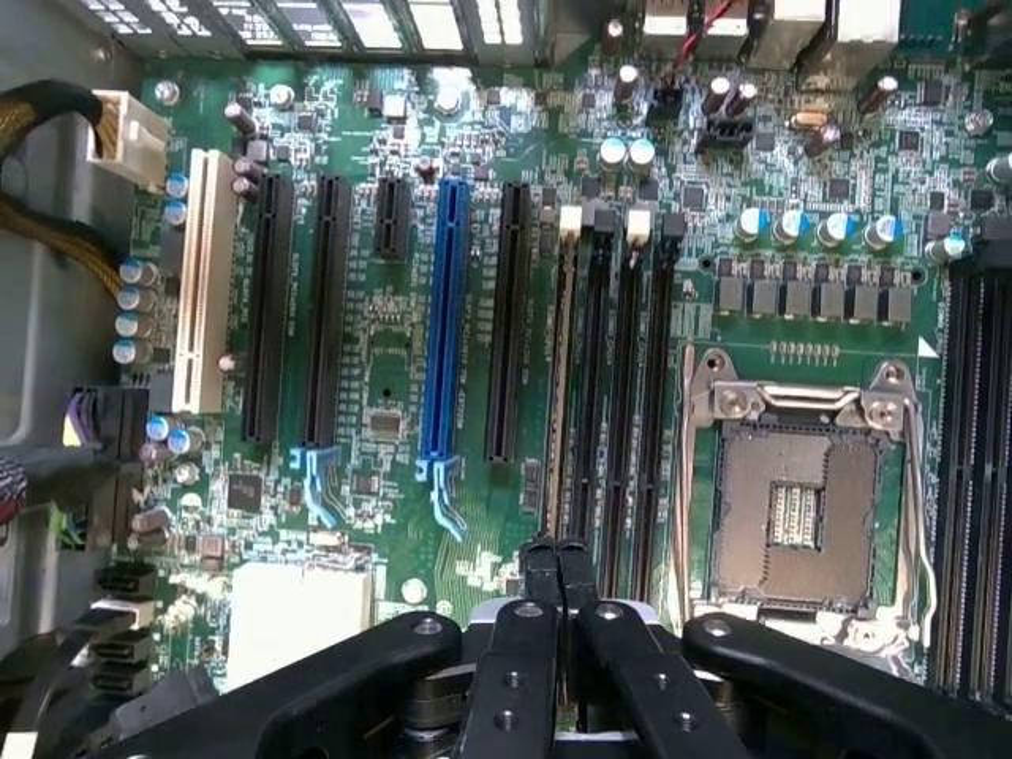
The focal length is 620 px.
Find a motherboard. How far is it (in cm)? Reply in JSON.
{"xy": [609, 299], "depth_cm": 20.3}
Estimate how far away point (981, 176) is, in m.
0.196
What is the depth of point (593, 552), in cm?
20.1
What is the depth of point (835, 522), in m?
0.196
